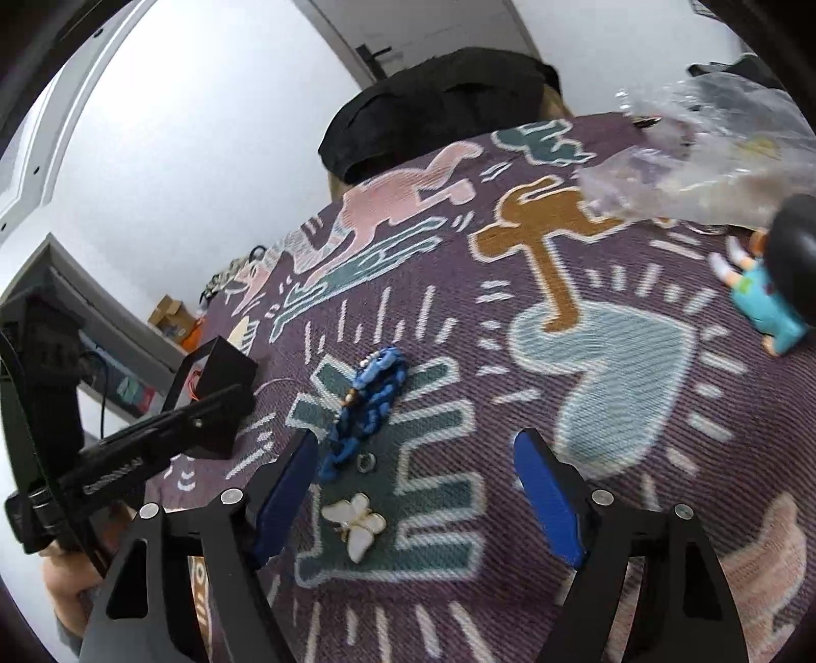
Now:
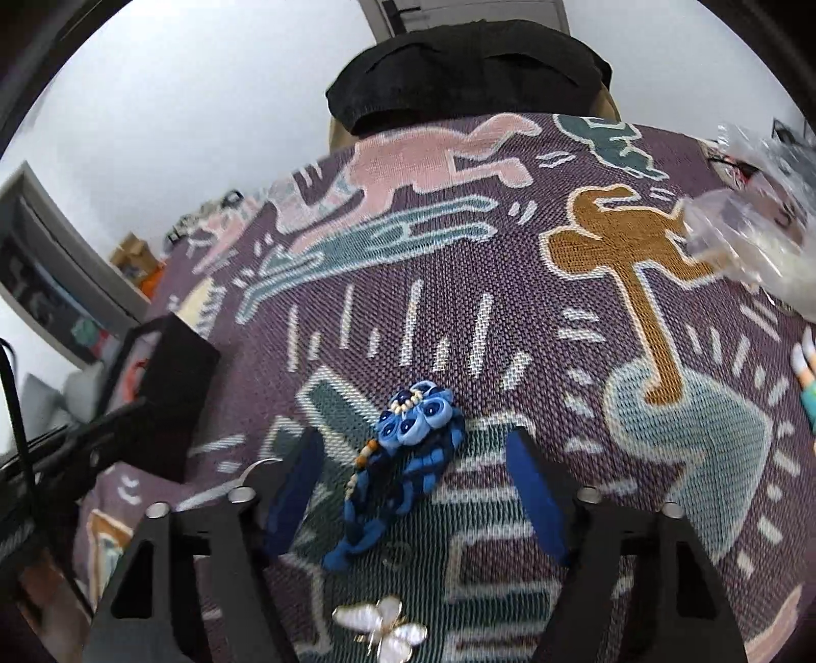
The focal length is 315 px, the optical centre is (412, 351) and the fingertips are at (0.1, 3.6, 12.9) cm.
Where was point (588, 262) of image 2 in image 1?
[505, 245]
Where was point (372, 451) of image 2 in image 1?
[351, 396]
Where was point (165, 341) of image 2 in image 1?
[216, 356]
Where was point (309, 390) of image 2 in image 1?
[318, 372]
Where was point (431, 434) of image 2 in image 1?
[382, 374]
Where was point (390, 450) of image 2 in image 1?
[360, 391]
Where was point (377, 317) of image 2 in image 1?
[360, 317]
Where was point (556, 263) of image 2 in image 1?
[481, 252]
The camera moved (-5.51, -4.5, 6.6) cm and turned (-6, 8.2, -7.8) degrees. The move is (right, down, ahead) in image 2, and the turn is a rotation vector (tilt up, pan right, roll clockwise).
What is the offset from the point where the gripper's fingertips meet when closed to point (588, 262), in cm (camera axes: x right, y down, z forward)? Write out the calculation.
In image 1: (505, 245)
Lens distortion: too large to triangulate
Depth by eye ≈ 16.8 cm
Right of the camera ≈ 10.9 cm
Down from the camera ≈ -5.5 cm
From the fingertips = (right, down, depth) - fingertips = (10.9, -5.5, 16.8) - (0.1, 3.6, 12.9) = (10.8, -9.1, 3.9) cm
Between the fingers? no
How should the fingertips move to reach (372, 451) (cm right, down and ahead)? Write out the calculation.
In image 1: (351, 396)
Lens distortion: small
Without the rotation = (351, 396) rotated by (6, -8.2, 7.8) degrees = (300, 352)
Parallax in y = 352 - 451 = -99 px
Pixels from centre = 352 - 351 = 1 px
Depth = (focal length · move down - pixels from centre · move ahead) / parallax = (315 · (-4.5) - 1 · 6.6) / (-99) = (-1417.5 - 6.6) / (-99) = -1424.1 / (-99) = 14.4 cm
Right of the camera ≈ -1.9 cm
Down from the camera ≈ 4.8 cm
From the fingertips = (right, down, depth) - fingertips = (-1.9, 4.8, 14.4) - (0.1, 3.6, 12.9) = (-2.0, 1.2, 1.5) cm
Between the fingers? maybe
